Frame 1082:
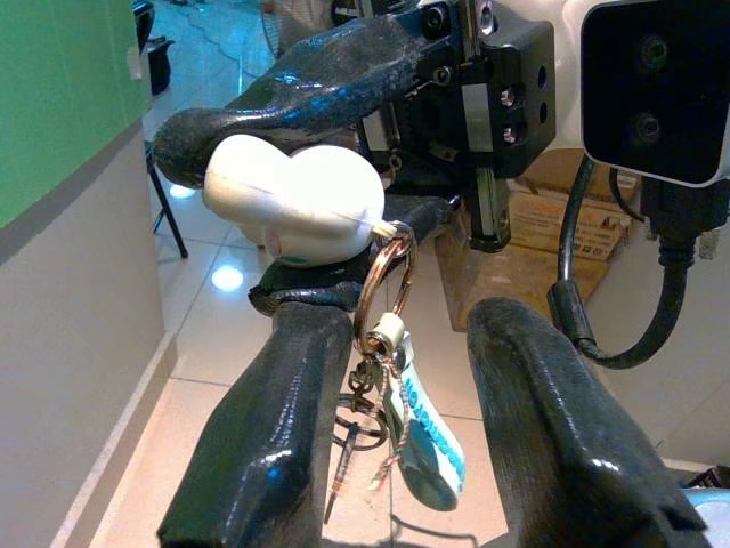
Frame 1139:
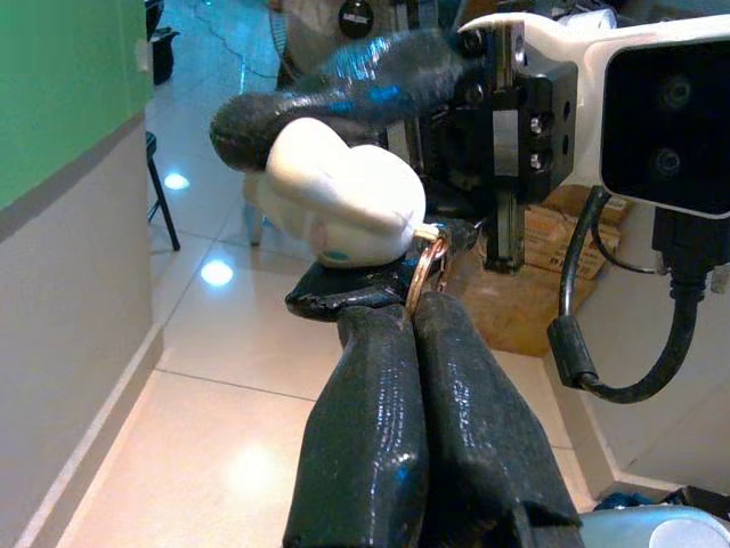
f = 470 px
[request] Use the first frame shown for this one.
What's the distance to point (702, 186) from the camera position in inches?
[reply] 4.7
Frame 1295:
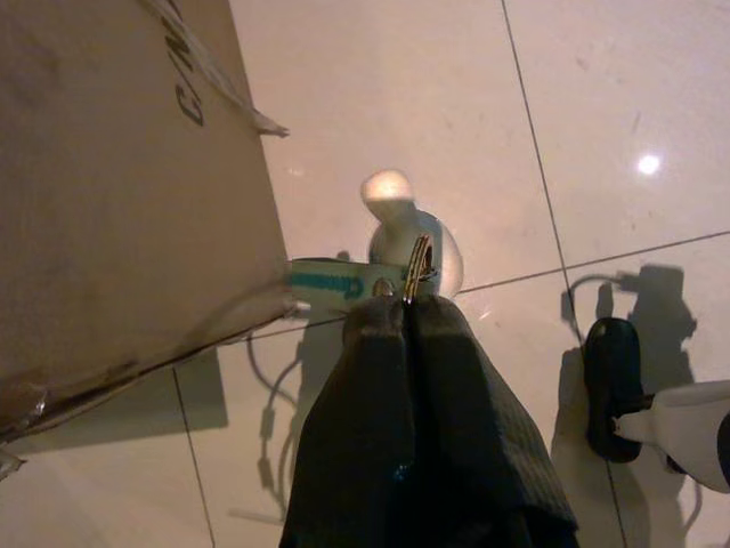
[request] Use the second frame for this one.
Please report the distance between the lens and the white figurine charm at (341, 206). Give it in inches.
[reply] 3.4
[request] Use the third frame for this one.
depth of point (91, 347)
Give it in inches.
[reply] 8.4
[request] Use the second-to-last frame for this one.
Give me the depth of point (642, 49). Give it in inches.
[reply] 4.8
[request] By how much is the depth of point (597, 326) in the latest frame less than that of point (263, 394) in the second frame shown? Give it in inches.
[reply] 16.8
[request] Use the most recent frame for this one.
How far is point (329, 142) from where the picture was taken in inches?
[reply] 24.8
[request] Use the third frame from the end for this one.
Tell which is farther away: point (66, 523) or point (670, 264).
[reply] point (66, 523)
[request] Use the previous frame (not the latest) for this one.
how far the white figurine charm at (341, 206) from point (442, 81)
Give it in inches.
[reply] 2.2
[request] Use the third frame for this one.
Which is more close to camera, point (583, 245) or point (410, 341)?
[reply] point (410, 341)
